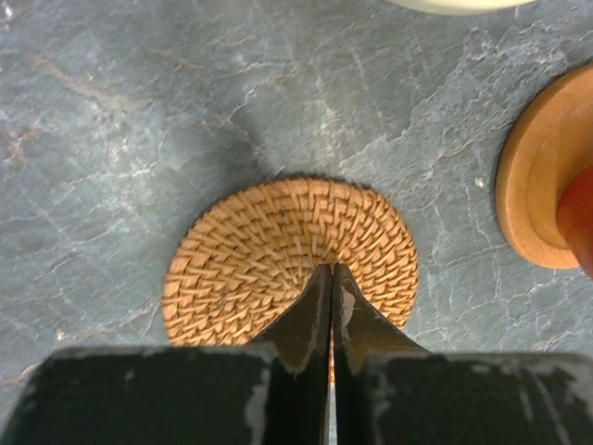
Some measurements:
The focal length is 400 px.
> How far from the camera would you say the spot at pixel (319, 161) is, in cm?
14
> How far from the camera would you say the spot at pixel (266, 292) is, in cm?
15
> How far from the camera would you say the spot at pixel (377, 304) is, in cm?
16
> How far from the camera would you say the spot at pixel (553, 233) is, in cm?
16
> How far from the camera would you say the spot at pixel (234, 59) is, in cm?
13
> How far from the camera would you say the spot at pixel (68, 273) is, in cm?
14
